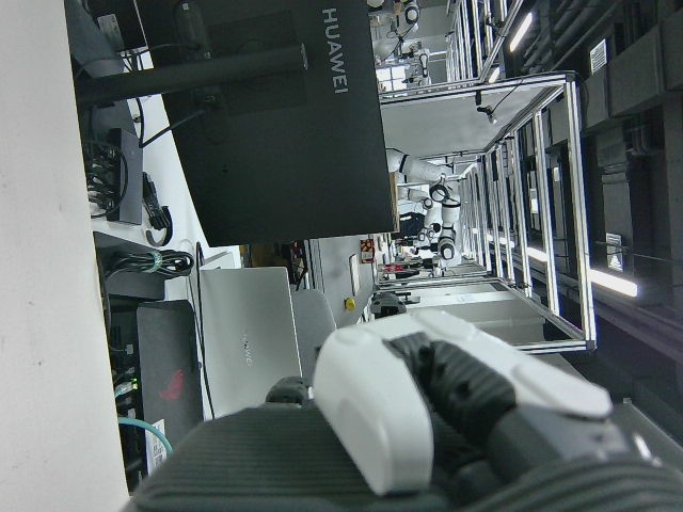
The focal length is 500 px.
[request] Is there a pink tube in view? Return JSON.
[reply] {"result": false}
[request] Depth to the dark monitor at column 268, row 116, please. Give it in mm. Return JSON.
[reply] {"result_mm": 740}
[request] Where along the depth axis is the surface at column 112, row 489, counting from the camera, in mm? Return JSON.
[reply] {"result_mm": 563}
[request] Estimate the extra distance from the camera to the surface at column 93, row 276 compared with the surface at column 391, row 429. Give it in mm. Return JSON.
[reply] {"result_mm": 498}
